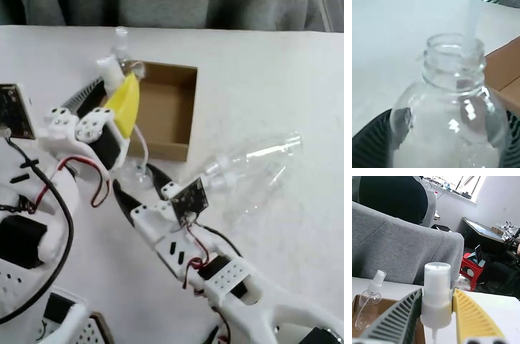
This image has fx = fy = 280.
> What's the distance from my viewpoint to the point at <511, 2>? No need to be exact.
0.56 m
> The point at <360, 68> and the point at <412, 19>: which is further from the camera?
the point at <412, 19>
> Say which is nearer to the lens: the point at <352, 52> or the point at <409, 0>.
the point at <352, 52>
